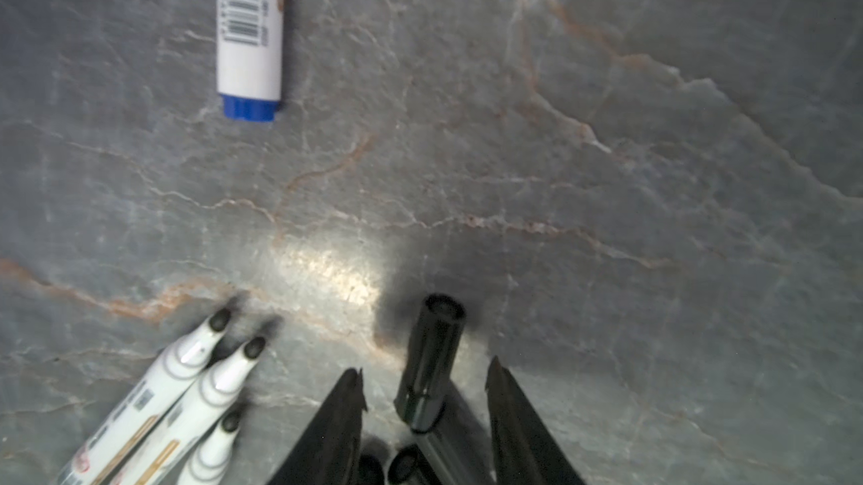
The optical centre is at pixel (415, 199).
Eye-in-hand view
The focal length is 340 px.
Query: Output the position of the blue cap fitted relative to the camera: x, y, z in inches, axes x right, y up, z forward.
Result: (-1.6, 1.6, 3.0)
